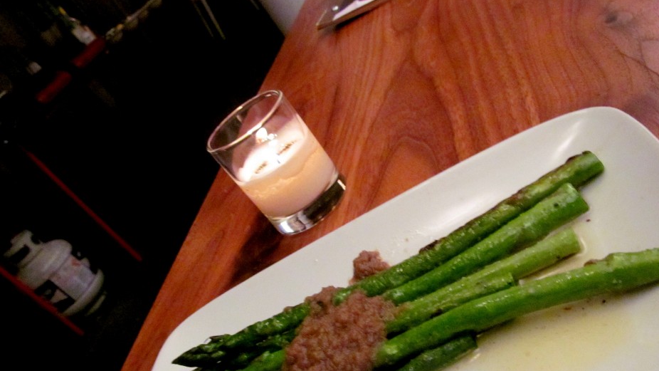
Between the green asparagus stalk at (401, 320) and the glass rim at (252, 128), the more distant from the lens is the glass rim.
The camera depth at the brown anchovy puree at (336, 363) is 24.8 cm.
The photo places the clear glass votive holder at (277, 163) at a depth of 31.6 cm.
